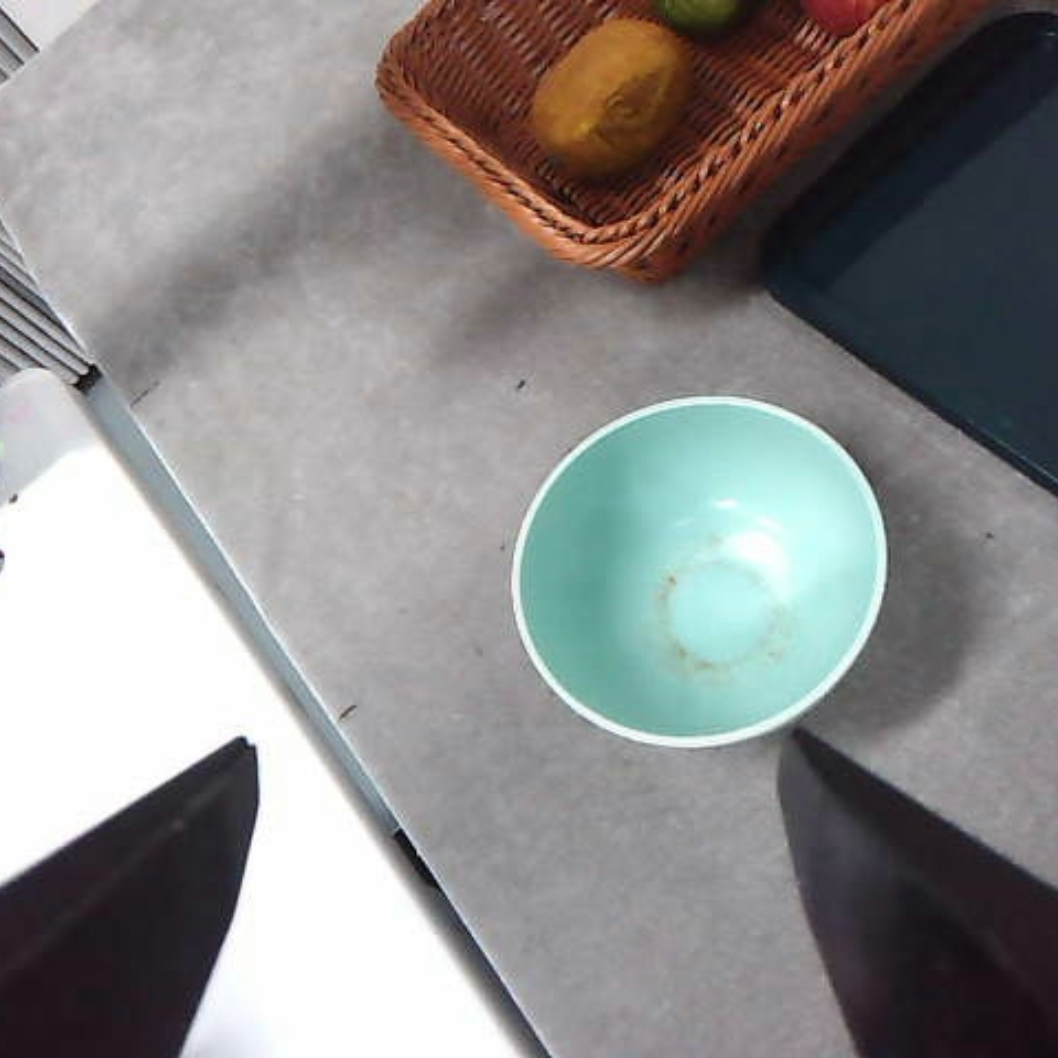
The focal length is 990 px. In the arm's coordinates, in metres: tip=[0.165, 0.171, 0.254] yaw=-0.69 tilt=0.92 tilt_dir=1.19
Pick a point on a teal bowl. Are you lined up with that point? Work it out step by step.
Teal bowl: at (699, 578)
Spot straight below the gripper: (787, 948)
Gap right in the picture ≈ -0.015 m
Gap up in the picture ≈ 0.128 m
Picture right, in the arm's axes = (cos(yaw), sin(yaw)) = (cos(-0.69), sin(-0.69)) = (0.771, -0.637)
Picture up, in the arm's axes = (-sin(yaw), cos(yaw)) = (0.637, 0.771)
Move = gap right × picture right + gap up × picture up = -0.015 × (0.771, -0.637) + 0.128 × (0.637, 0.771) = (0.070, 0.108) m
New position = tip + move = (0.165, 0.171) + (0.070, 0.108) = (0.235, 0.279) m
Length of the move = √(0.070² + 0.108²) = 0.129 m
Lined up (within 0.02 m)? 0.129 ≥ 0.02, so no
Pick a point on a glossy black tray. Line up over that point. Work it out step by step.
Glossy black tray: at (1001, 247)
Spot straight below the gripper: (787, 948)
Gap right in the picture ≈ 0.112 m
Gap up in the picture ≈ 0.241 m
Picture right, in the arm's axes = (cos(yaw), sin(yaw)) = (cos(-0.69), sin(-0.69)) = (0.771, -0.637)
Picture up, in the arm's axes = (-sin(yaw), cos(yaw)) = (0.637, 0.771)
Move = gap right × picture right + gap up × picture up = 0.112 × (0.771, -0.637) + 0.241 × (0.637, 0.771) = (0.240, 0.114) m
New position = tip + move = (0.165, 0.171) + (0.240, 0.114) = (0.405, 0.285) m
Length of the move = √(0.240² + 0.114²) = 0.266 m
Lined up before the move (within 0.02 m)? 0.266 ≥ 0.02, so no
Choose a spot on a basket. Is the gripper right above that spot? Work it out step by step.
Basket: at (448, 67)
Spot straight below the gripper: (787, 948)
Gap right in the picture ≈ -0.103 m
Gap up in the picture ≈ 0.386 m
Picture right, in the arm's axes = (cos(yaw), sin(yaw)) = (cos(-0.69), sin(-0.69)) = (0.771, -0.637)
Picture up, in the arm's axes = (-sin(yaw), cos(yaw)) = (0.637, 0.771)
Move = gap right × picture right + gap up × picture up = -0.103 × (0.771, -0.637) + 0.386 × (0.637, 0.771) = (0.166, 0.363) m
New position = tip + move = (0.165, 0.171) + (0.166, 0.363) = (0.331, 0.534) m
Length of the move = √(0.166² + 0.363²) = 0.399 m
Lined up (within 0.02 m)? 0.399 ≥ 0.02, so no
